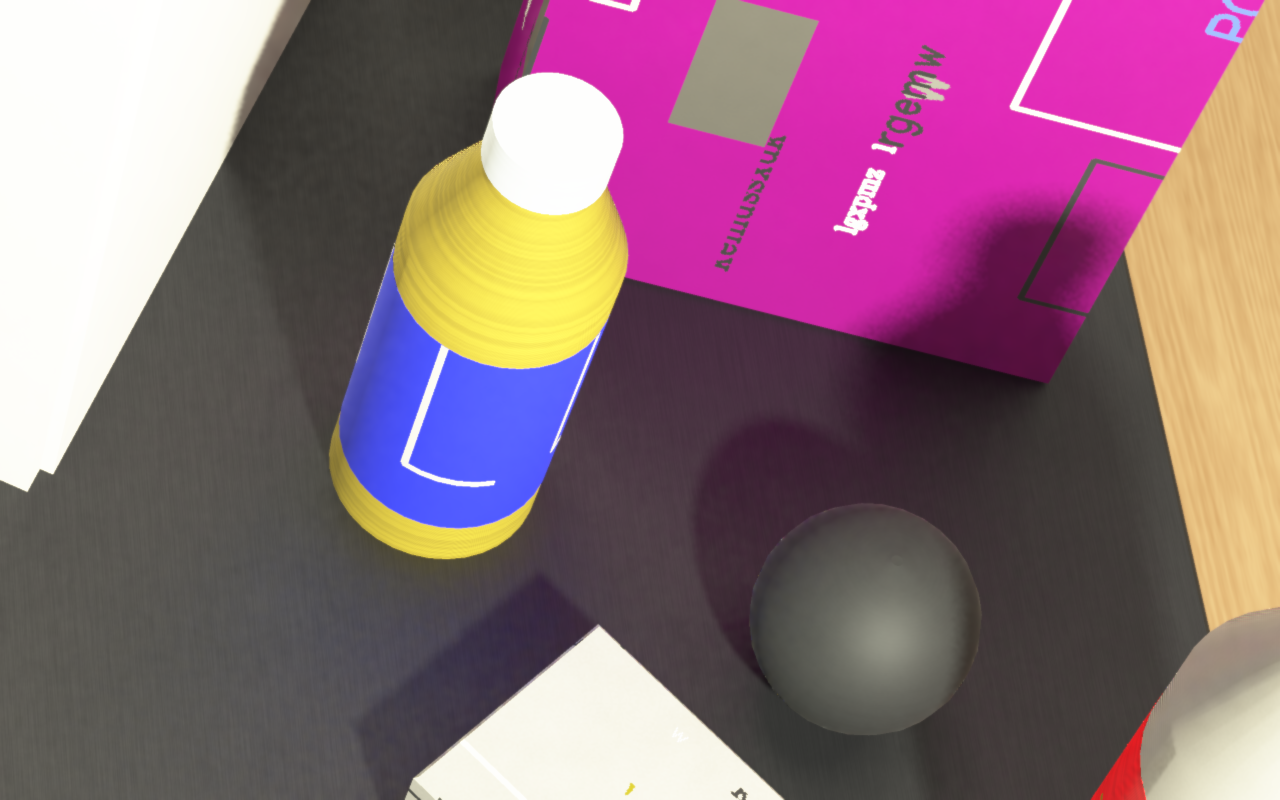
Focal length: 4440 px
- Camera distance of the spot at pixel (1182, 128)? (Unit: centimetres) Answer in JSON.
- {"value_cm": 108.1}
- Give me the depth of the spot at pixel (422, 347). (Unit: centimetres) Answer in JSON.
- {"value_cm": 103.6}
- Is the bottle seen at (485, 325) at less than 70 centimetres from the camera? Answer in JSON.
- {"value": false}
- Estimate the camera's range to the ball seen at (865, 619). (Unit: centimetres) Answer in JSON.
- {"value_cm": 105.9}
